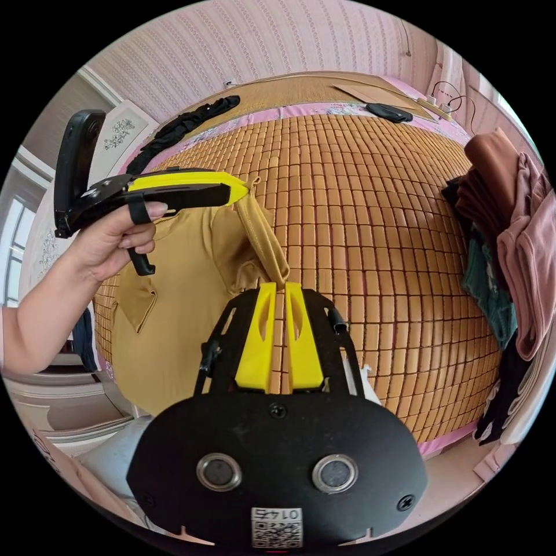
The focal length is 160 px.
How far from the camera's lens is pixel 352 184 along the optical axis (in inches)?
10.50

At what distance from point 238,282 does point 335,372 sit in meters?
0.241

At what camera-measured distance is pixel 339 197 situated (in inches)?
10.59

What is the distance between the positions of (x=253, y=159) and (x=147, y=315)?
464 millimetres

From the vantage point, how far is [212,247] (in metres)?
0.312

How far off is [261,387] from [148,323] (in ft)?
1.341

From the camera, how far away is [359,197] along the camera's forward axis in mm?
258

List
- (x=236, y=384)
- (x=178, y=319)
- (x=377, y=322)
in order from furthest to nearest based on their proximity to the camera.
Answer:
(x=178, y=319) → (x=377, y=322) → (x=236, y=384)

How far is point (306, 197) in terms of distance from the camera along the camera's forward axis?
282 mm

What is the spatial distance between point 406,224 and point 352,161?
0.180 metres

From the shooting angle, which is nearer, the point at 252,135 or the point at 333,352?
the point at 333,352

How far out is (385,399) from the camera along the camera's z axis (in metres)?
0.185

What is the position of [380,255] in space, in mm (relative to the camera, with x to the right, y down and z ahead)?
(169, -45, 233)

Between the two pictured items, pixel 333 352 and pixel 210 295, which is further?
pixel 210 295

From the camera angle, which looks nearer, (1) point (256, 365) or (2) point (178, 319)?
(1) point (256, 365)

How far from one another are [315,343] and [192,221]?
1.270 ft

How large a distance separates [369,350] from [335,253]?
0.161 metres

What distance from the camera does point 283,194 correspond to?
295 millimetres

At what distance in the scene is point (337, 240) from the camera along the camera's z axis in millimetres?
255

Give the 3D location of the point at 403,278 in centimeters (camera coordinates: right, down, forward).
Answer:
(20.2, -0.7, 21.6)

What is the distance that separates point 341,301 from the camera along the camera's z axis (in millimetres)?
235

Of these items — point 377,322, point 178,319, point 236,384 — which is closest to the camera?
point 236,384

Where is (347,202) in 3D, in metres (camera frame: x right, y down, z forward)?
(0.128, -0.146, 0.262)
